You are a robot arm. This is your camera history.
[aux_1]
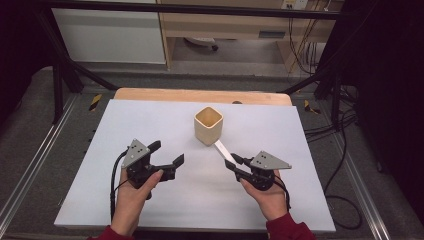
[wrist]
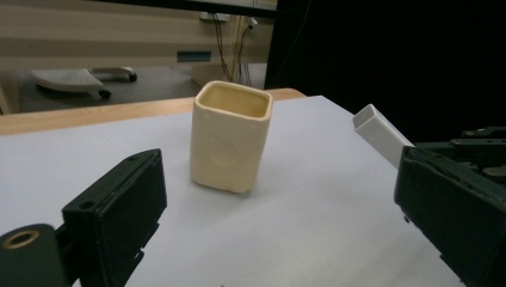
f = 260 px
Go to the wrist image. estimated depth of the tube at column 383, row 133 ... 7.4 inches
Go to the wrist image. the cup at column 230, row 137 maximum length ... 5.1 inches
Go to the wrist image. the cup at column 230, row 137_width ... 3.1 inches
